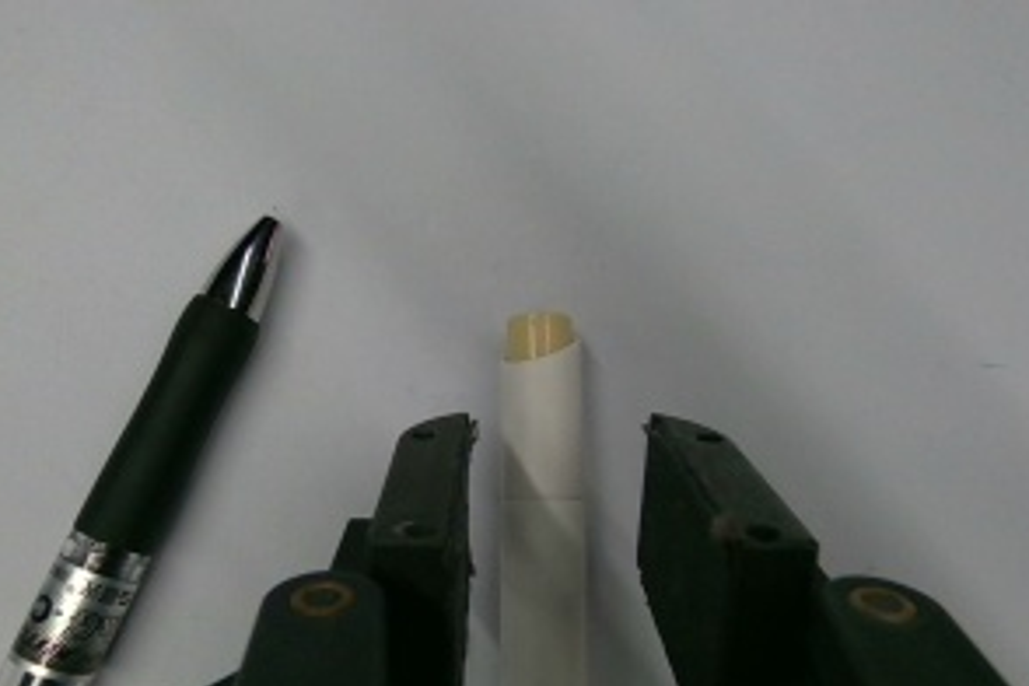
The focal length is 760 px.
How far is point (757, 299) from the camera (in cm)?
13.1
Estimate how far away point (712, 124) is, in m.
0.134
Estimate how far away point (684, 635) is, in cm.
8.0
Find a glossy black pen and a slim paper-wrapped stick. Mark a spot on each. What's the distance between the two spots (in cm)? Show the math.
Glossy black pen: at (152, 463), depth ~ 11.1 cm
Slim paper-wrapped stick: at (544, 526), depth ~ 9.3 cm
Difference across the image ~ 5.6 cm
Depth difference = 11.1 - 9.3 = 1.8 cm
Straight-line distance = sqrt(difference across the image**2 + depth difference**2) = sqrt(5.6**2 + 1.8**2) = 5.9 cm
